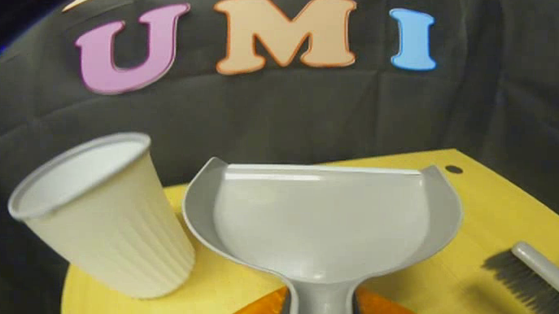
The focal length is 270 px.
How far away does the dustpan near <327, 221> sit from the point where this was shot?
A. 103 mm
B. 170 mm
B. 170 mm
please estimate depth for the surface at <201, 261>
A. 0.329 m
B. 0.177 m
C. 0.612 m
A. 0.329 m
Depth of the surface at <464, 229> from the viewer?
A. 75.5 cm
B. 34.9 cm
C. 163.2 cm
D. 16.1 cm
B. 34.9 cm
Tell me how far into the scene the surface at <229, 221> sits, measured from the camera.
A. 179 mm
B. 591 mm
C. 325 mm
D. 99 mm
A. 179 mm
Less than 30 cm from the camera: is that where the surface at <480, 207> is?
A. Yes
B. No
B. No
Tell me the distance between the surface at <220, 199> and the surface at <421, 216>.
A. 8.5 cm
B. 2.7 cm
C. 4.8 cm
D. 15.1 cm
D. 15.1 cm
